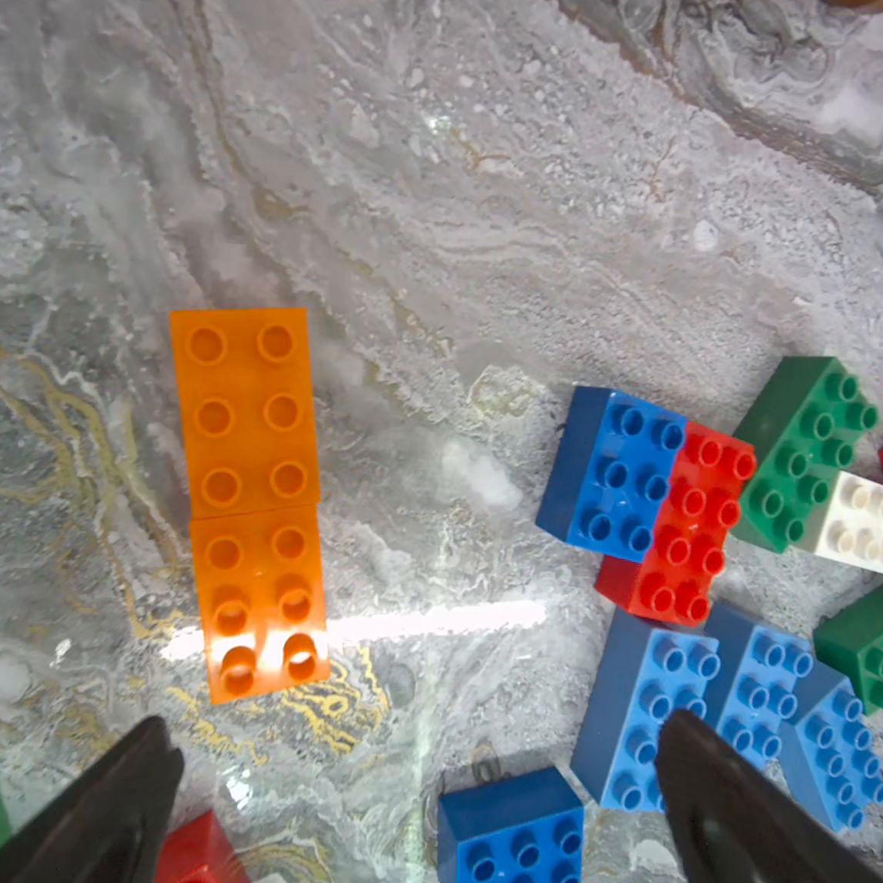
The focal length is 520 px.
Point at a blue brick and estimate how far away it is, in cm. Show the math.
Location: (606, 492)
Edges: (589, 550), (635, 398)
Span in pixels = √((635 − 589)² + (550 − 398)²) = 159 px
Real span ≈ 4.6 cm
Distance from the camera = focal length × real span ÷ span in pixels = 520 × 4.6 ÷ 159 = 15.0 cm
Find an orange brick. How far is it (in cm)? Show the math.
Location: (243, 358)
Edges: (183, 415), (312, 404)
Span in pixels = √((312 − 183)² + (415 − 404)²) = 129 px
Real span ≈ 3.0 cm
Distance from the camera = focal length × real span ÷ span in pixels = 520 × 3.0 ÷ 129 = 12.1 cm
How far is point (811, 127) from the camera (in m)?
0.19
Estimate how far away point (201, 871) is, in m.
0.14
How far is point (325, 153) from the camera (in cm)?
14.4
